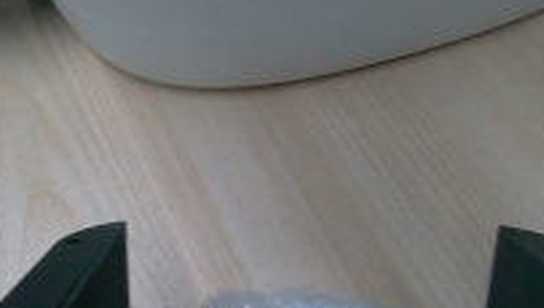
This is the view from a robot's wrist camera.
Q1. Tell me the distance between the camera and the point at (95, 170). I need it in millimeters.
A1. Approx. 140 millimetres

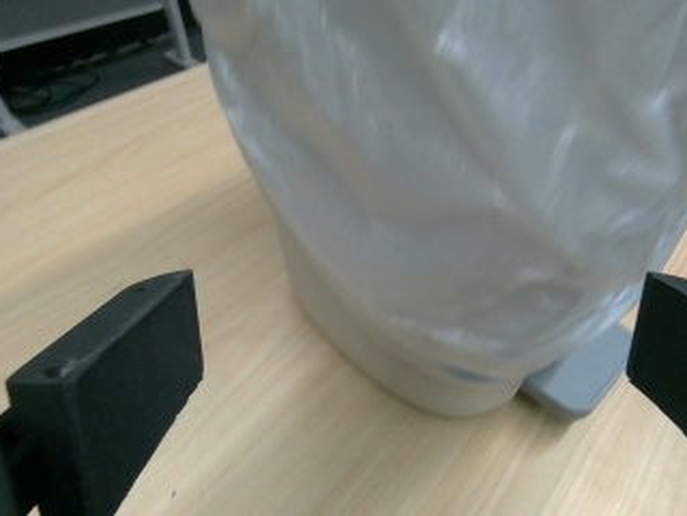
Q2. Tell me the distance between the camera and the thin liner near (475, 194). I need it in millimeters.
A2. Approx. 109 millimetres

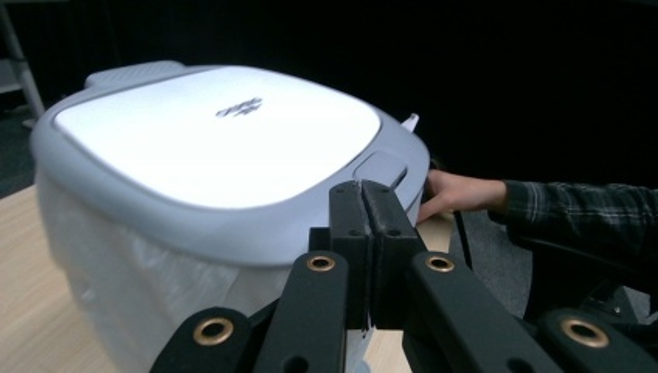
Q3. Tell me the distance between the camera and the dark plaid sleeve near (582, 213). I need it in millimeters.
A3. Approx. 481 millimetres

